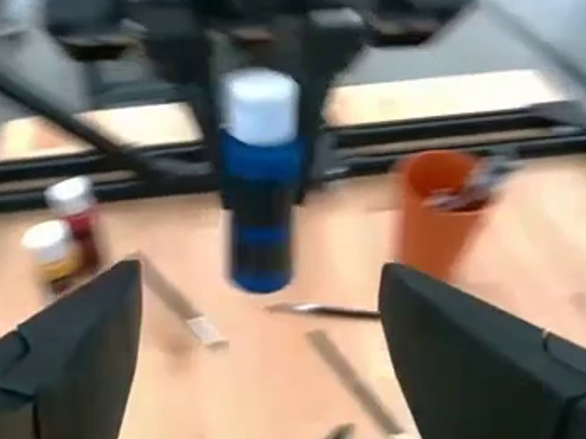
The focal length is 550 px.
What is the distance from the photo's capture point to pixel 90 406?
72 mm

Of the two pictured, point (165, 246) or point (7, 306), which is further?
point (165, 246)

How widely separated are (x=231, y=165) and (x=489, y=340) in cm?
16.1

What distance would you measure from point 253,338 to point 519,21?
115.48 inches

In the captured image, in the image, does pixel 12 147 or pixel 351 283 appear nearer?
pixel 351 283

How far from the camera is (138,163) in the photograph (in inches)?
22.32

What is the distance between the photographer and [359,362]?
466 mm

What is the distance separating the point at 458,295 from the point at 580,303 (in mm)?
488

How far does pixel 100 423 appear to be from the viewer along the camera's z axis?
7.8 cm

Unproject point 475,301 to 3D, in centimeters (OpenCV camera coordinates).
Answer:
(2.8, 1.3, 9.1)

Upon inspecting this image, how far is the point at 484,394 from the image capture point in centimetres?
7.8

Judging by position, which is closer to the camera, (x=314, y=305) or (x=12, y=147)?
(x=314, y=305)

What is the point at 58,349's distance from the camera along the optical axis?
66 mm

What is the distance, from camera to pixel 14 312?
0.479m

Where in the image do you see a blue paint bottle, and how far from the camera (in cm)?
(260, 214), 23.6 cm

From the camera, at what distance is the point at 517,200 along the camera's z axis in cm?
61.8

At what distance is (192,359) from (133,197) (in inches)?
8.54

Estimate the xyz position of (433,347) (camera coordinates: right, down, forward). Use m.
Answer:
(0.021, 0.020, 0.090)
